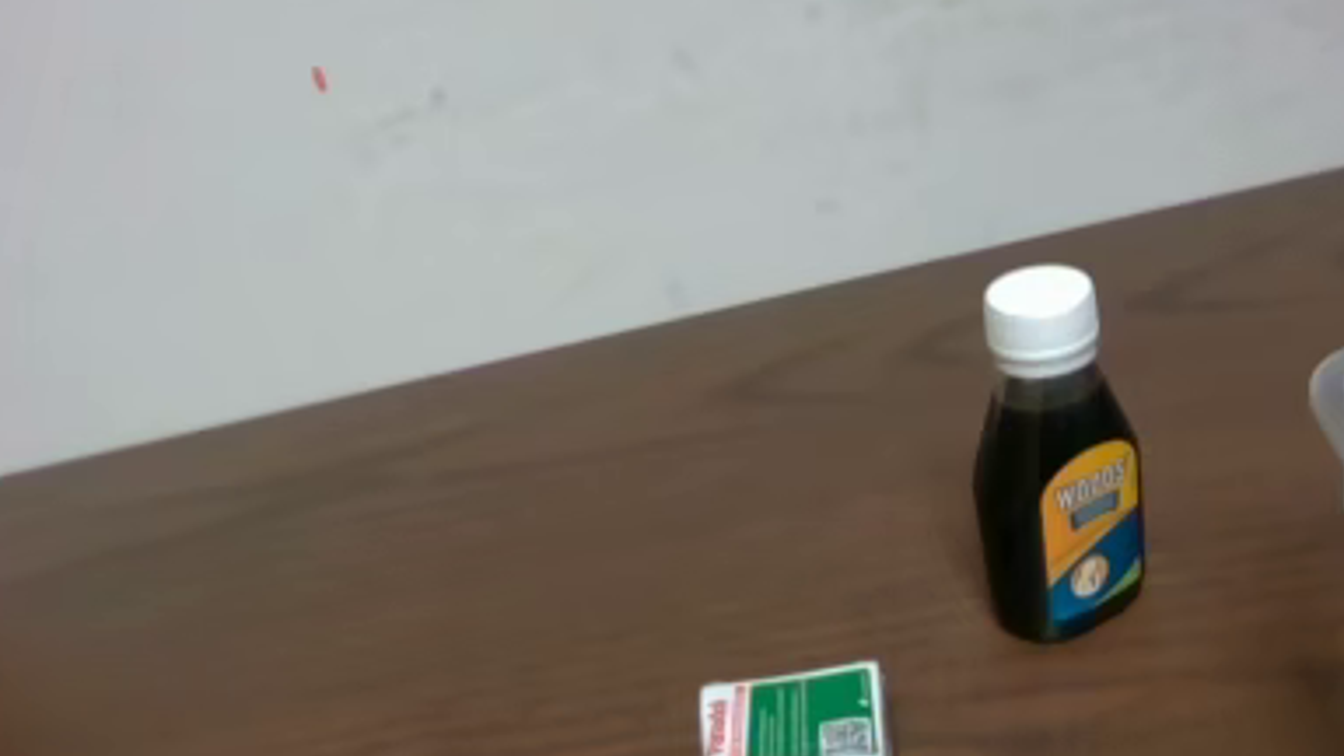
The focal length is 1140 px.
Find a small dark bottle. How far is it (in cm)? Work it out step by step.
Position in the image: (1058, 449)
Edges: (1046, 266), (1065, 637)
Size in the image = sqrt((1065 - 1046)^2 + (637 - 266)^2) = 371 px
Real size: about 11.2 cm
Depth = focal length * real size / size in the image = 1140 * 11.2 / 371 = 34.4 cm
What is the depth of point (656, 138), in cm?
57.5
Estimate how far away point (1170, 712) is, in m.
0.316
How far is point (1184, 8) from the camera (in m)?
0.554
